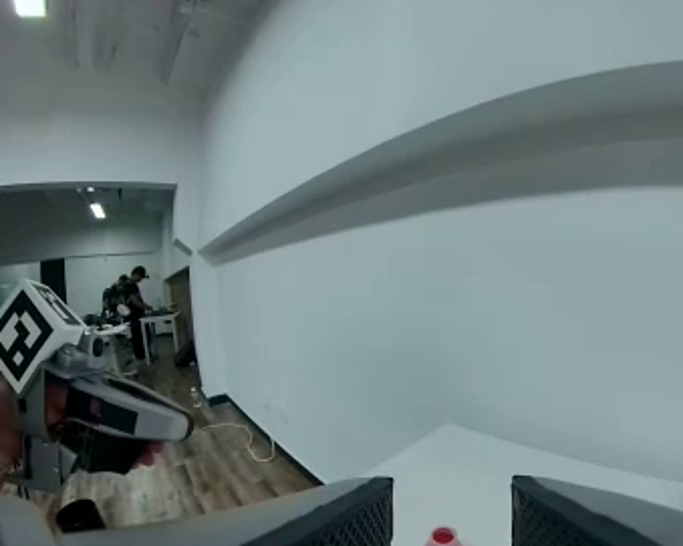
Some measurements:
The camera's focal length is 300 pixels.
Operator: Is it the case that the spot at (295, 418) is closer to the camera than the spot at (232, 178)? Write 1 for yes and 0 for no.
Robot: 1
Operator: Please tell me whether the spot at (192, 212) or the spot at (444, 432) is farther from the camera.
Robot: I think the spot at (192, 212).
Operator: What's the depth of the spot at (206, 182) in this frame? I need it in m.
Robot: Somewhere near 2.80 m.
